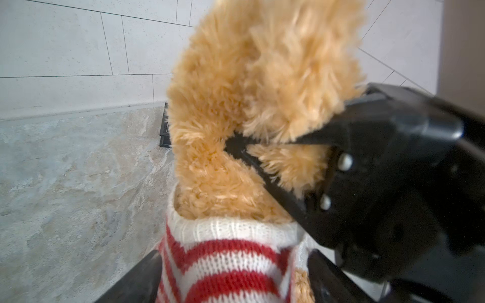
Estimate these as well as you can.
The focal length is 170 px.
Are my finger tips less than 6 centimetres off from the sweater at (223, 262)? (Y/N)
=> Y
